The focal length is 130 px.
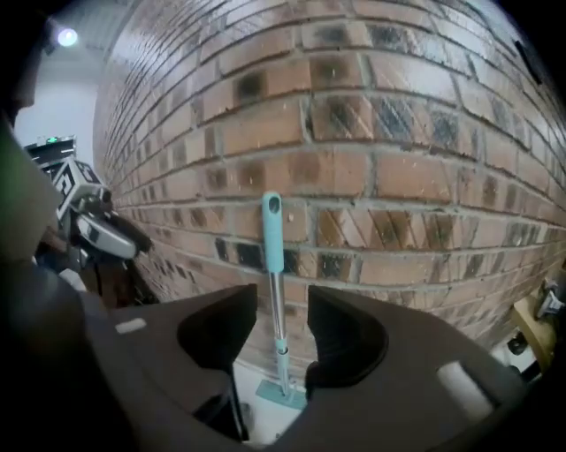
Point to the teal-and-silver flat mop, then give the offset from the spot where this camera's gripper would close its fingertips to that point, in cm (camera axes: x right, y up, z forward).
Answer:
[272, 243], offset (-0.7, 2.7, 5.5)

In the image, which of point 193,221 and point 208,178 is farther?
point 193,221

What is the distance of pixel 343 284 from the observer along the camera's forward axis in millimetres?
181

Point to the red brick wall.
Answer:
[415,132]

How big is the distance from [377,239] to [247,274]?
22.0 centimetres

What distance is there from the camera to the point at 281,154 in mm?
146

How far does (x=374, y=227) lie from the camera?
0.463ft

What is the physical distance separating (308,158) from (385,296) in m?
0.231

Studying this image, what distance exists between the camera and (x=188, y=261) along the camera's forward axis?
0.999 feet

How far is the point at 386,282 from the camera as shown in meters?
0.157

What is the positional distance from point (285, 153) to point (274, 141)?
1.9 centimetres

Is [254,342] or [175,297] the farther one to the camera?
[175,297]

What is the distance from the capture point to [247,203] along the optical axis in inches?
7.25

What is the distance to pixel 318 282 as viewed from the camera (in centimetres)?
19.3

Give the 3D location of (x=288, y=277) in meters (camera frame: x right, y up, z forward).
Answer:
(0.008, -0.091, 0.208)

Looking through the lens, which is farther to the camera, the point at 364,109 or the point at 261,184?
the point at 261,184

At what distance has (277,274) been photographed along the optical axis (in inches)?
6.92

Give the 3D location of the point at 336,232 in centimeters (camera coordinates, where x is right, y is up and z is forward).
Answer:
(6.5, -1.3, 15.9)

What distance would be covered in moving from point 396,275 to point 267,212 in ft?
0.656
